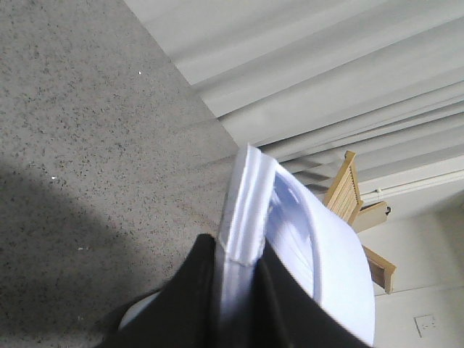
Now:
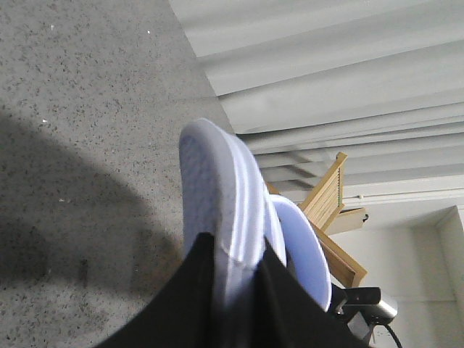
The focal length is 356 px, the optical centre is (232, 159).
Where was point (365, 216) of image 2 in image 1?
[387, 209]
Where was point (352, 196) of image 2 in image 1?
[370, 191]
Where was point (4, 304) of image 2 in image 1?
out of view
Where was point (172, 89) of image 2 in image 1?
[171, 121]
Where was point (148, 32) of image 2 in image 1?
[140, 72]
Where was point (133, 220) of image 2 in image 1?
[151, 255]
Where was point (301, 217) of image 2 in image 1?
moved
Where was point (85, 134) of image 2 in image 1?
[93, 182]
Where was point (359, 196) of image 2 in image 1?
[376, 190]
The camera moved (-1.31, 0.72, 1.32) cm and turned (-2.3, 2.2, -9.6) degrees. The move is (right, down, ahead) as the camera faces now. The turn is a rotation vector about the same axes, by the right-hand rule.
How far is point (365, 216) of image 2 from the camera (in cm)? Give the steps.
Match in image 1: (387, 209)
Lens distortion: small
Without the rotation = (387, 209) rotated by (2.3, -2.2, 9.6) degrees = (361, 217)
Shift in x = 361 - 365 = -4 px, too small to triangulate
Depth by eye ≈ 154.1 cm
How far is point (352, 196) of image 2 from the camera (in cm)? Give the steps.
Match in image 1: (370, 191)
Lens distortion: small
Without the rotation = (370, 191) rotated by (2.3, -2.2, 9.6) degrees = (348, 197)
Shift in x = 348 - 352 = -4 px, too small to triangulate
Depth by eye ≈ 134.2 cm
